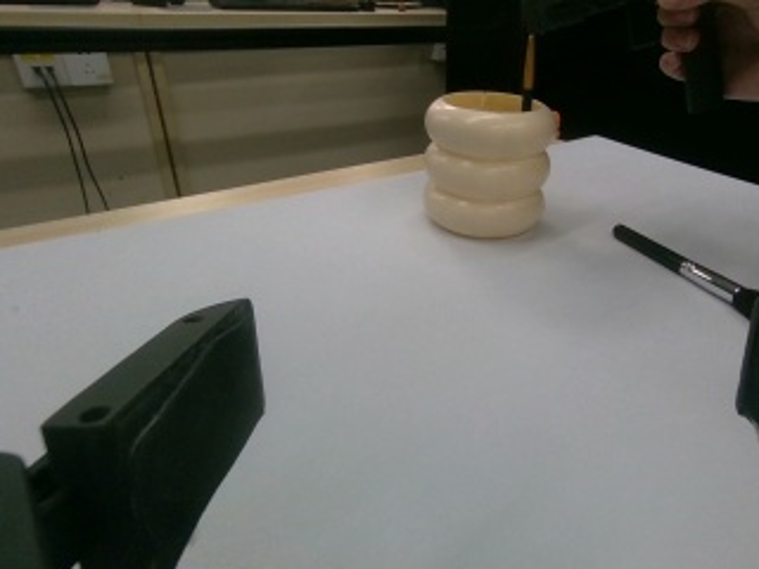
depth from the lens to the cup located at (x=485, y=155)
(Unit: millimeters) roughly 378 mm
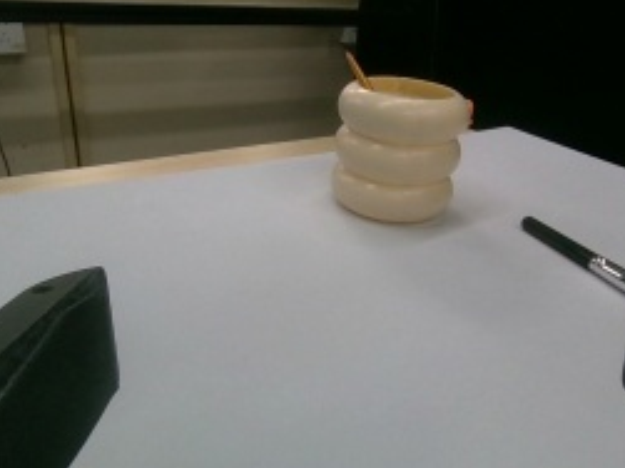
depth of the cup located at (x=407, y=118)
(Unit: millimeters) roughly 391 mm
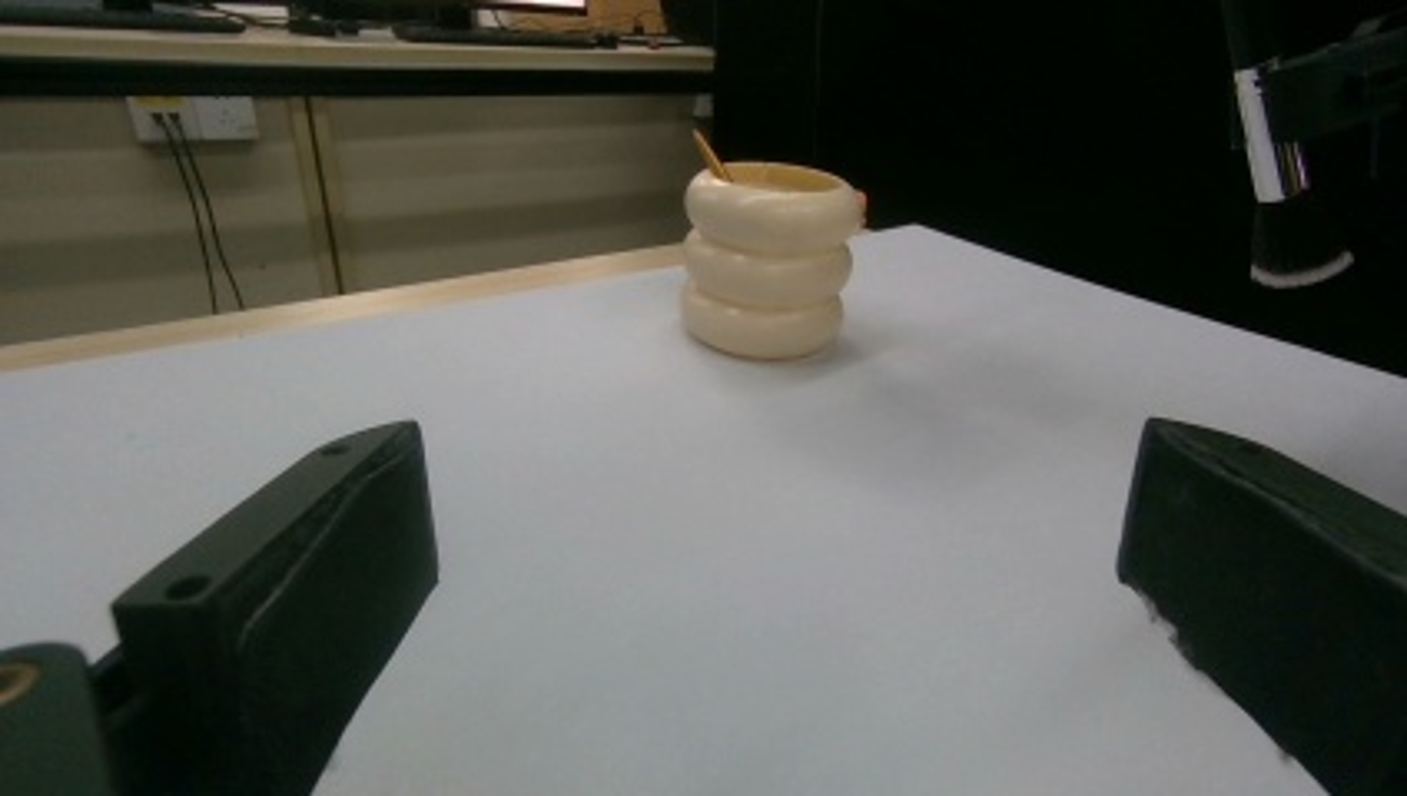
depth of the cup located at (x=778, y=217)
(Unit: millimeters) roughly 386 mm
